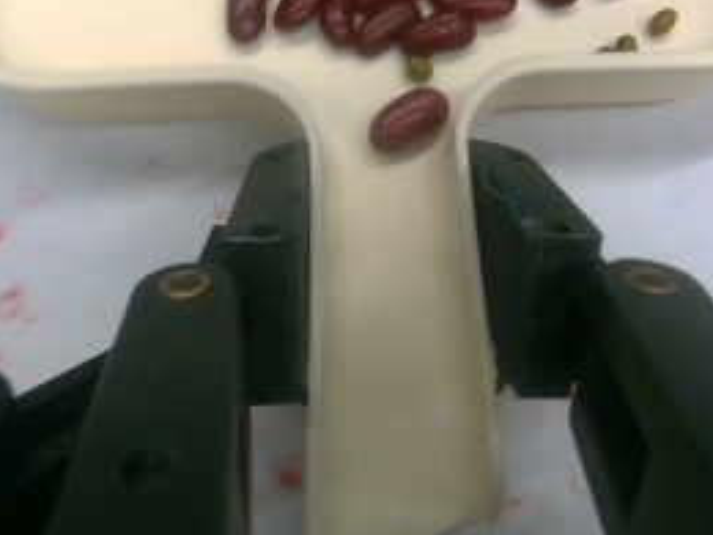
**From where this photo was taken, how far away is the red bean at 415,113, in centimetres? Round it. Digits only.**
10

